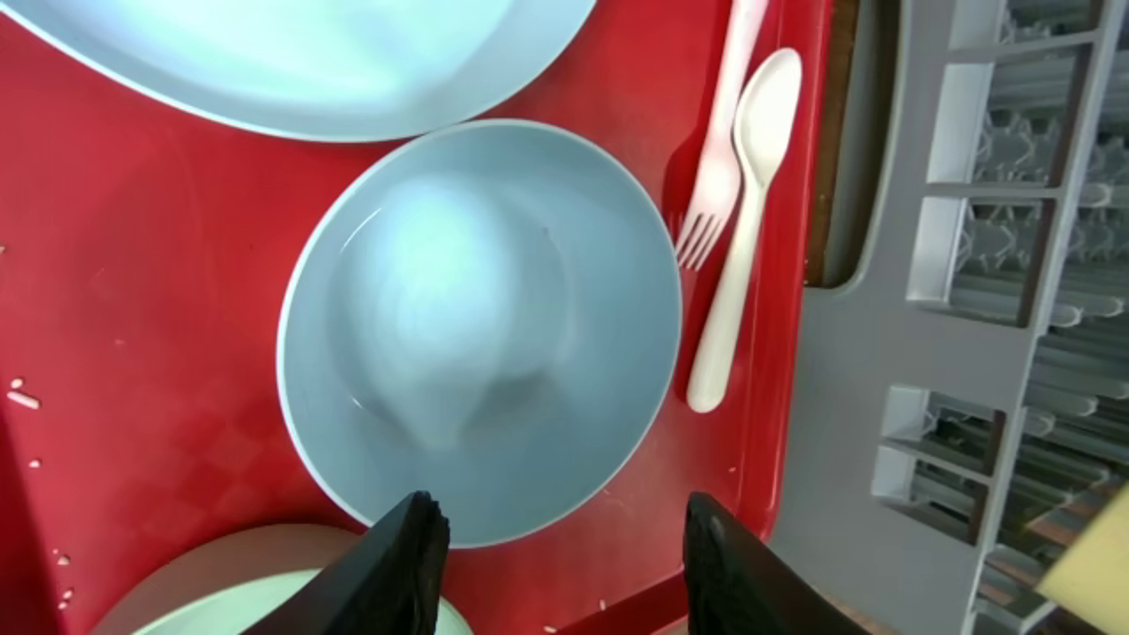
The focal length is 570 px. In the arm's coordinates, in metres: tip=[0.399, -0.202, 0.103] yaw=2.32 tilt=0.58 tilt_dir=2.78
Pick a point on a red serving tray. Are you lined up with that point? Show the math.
Red serving tray: pixel (163, 205)
Spot straight below the gripper: (394, 361)
Offset right in the picture ≈ -0.057 m
Offset up in the picture ≈ 0.050 m
Picture right, in the arm's axes = (cos(yaw), sin(yaw)) = (cos(2.32), sin(2.32)) = (-0.681, 0.732)
Picture up, in the arm's axes = (-sin(yaw), cos(yaw)) = (-0.732, -0.681)
Move = offset right · picture right + offset up · picture up = -0.057 · (-0.681, 0.732) + 0.050 · (-0.732, -0.681) = (0.002, -0.076) m
Target = tip + move = (0.399, -0.202) + (0.002, -0.076) = (0.401, -0.278) m
Distance to move = √(0.002² + (-0.076)²) = 0.076 m
Lined up (within 0.02 m)? 0.076 ≥ 0.02, so no
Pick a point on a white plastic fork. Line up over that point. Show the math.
White plastic fork: pixel (718, 170)
Spot straight below the gripper: (394, 361)
Offset right in the picture ≈ 0.131 m
Offset up in the picture ≈ 0.066 m
Picture right, in the arm's axes = (cos(yaw), sin(yaw)) = (cos(2.32), sin(2.32)) = (-0.681, 0.732)
Picture up, in the arm's axes = (-sin(yaw), cos(yaw)) = (-0.732, -0.681)
Move = offset right · picture right + offset up · picture up = 0.131 · (-0.681, 0.732) + 0.066 · (-0.732, -0.681) = (-0.138, 0.051) m
Target = tip + move = (0.399, -0.202) + (-0.138, 0.051) = (0.261, -0.151) m
Distance to move = √((-0.138)² + 0.051²) = 0.147 m
Lined up already (within 0.02 m)? 0.147 ≥ 0.02, so no
